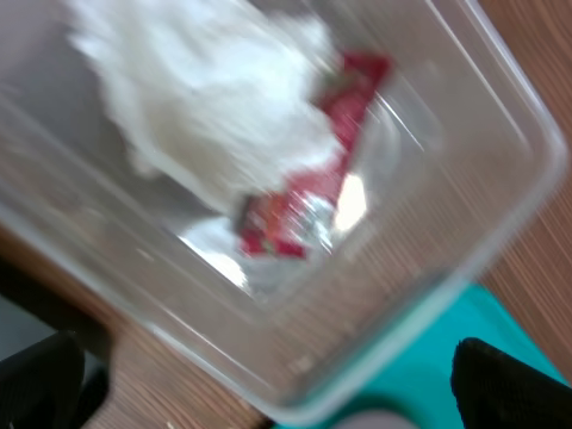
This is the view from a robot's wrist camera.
**Question:** In terms of distance to the camera, which is greater: pixel (x=571, y=25) or pixel (x=154, y=43)?
a) pixel (x=571, y=25)
b) pixel (x=154, y=43)
**Answer:** a

**Question:** Pixel (x=563, y=391) and pixel (x=430, y=37): which one is nearer to the camera?
a) pixel (x=563, y=391)
b) pixel (x=430, y=37)
**Answer:** a

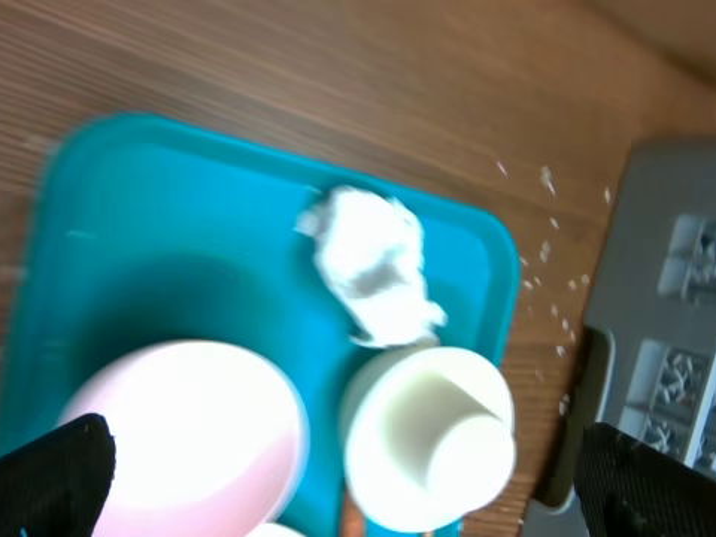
**Question:** In terms of distance to the camera, which is greater: pixel (x=612, y=223) or pixel (x=352, y=303)?
a) pixel (x=352, y=303)
b) pixel (x=612, y=223)
**Answer:** b

**Question:** Pixel (x=85, y=337) and pixel (x=595, y=54): which one is nearer to the camera?
a) pixel (x=85, y=337)
b) pixel (x=595, y=54)
**Answer:** a

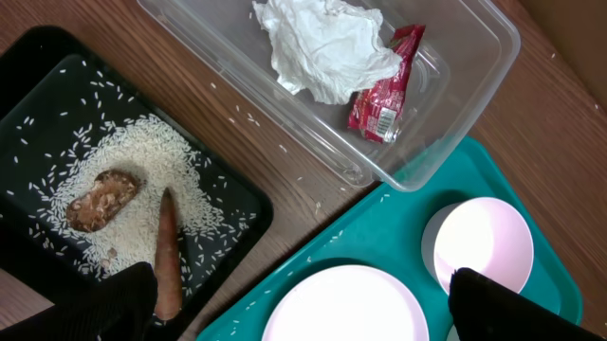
**Question:** In terms of distance to the camera, which is greater: pixel (x=395, y=248) or pixel (x=170, y=194)?
a) pixel (x=170, y=194)
b) pixel (x=395, y=248)
**Answer:** b

**Question:** Pixel (x=322, y=110) and pixel (x=114, y=174): which one is nearer to the camera?
a) pixel (x=114, y=174)
b) pixel (x=322, y=110)
**Answer:** a

